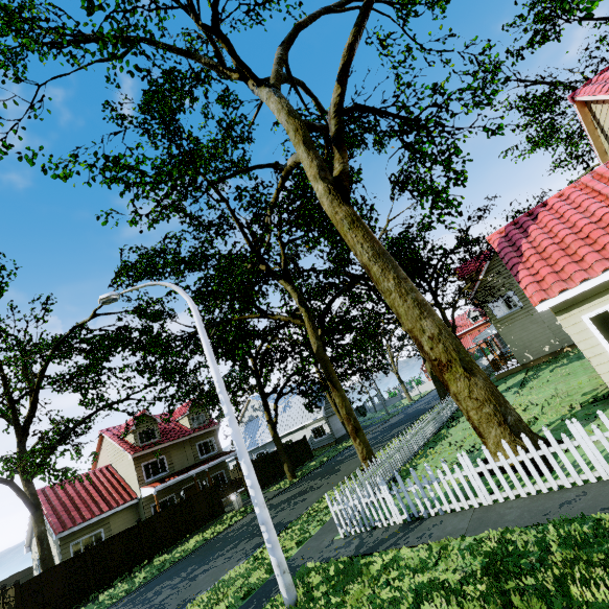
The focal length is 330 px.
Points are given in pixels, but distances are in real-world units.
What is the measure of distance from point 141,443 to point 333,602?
25.3m

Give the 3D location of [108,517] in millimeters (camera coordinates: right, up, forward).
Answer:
(-13914, -15020, 24046)

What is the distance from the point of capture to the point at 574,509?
6.01 m

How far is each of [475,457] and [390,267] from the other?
6.59 m

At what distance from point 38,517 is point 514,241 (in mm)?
28136

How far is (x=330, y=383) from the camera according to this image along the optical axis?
18.1 meters

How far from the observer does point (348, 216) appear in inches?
433

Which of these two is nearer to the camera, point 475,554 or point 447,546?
point 475,554

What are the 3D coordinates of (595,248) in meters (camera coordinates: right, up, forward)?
(8.61, 1.69, 9.95)

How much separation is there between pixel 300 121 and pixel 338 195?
3.61 metres

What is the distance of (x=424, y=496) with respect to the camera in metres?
8.39

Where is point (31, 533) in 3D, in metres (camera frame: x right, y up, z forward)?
(-19.92, -16.64, 24.77)

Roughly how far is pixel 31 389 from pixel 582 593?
27.3 meters

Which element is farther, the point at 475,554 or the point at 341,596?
the point at 341,596

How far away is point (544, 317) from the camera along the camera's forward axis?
24.9 m

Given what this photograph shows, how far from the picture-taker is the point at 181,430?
3031 centimetres

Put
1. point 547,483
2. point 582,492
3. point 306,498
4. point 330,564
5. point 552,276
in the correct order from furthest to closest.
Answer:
point 306,498 → point 552,276 → point 330,564 → point 547,483 → point 582,492

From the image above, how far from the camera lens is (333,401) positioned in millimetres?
35206

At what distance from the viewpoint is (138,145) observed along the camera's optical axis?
15849 millimetres

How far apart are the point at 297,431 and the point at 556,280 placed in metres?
34.1

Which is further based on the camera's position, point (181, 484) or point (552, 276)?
point (181, 484)

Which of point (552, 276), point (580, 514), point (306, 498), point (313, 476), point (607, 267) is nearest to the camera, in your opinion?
point (580, 514)

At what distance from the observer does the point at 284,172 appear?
16619 mm
